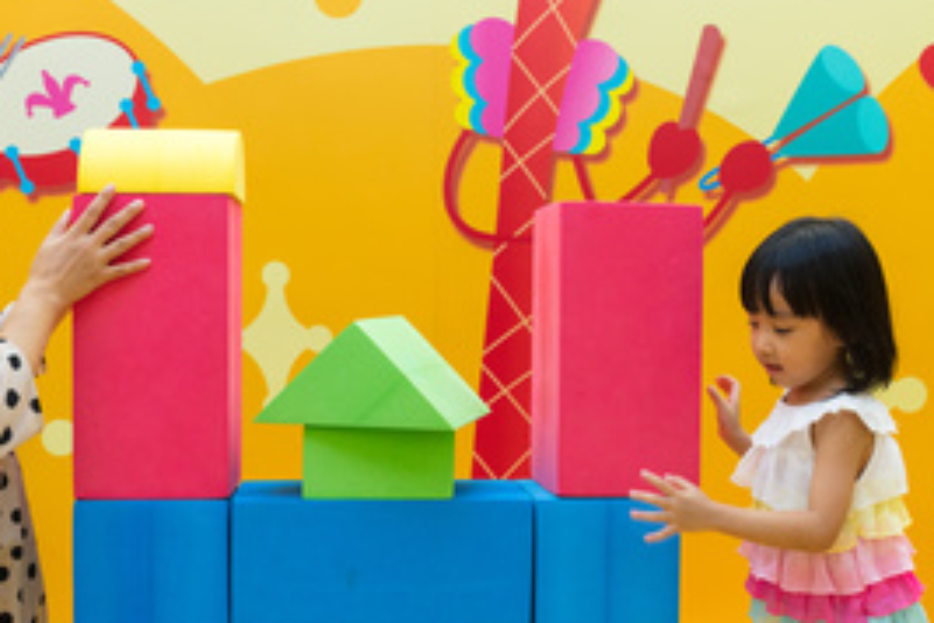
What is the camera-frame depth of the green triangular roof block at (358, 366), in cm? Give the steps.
Edges: (265, 405), (488, 412)
Physical span parallel to the image plane ≈ 35.0 cm
Span in the image = √((488 − 265)² + (412 − 405)²) = 223 px
Focal length ≈ 1320 px
Depth = focal length × physical span / span in the image = 1320 × 35.0 / 223 = 207.2 cm
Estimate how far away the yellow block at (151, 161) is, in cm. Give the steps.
Edges: (77, 161), (245, 166)
Physical span parallel to the image plane ≈ 26.1 cm
Span in the image = √((245 − 77)² + (166 − 161)²) = 168 px
Depth = focal length × physical span / span in the image = 1320 × 26.1 / 168 = 205.1 cm
